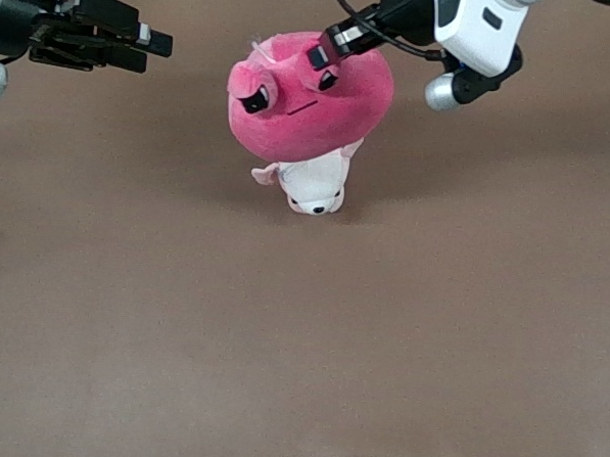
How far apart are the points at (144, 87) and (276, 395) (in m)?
0.581
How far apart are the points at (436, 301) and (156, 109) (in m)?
0.586
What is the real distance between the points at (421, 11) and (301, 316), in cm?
64.7
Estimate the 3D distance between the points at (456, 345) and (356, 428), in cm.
19.3
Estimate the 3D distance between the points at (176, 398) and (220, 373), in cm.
7.2
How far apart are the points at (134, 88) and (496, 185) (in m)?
0.658
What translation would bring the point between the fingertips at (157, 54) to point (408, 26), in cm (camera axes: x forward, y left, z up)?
-12.3, -24.4, 0.4
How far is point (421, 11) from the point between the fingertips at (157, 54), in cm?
28.9
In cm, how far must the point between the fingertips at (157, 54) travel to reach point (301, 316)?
52.5
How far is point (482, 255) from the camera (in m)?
1.080
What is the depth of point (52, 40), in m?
0.591
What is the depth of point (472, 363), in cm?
102.0
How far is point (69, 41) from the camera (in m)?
0.591
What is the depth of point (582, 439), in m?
0.981
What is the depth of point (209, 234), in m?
1.104
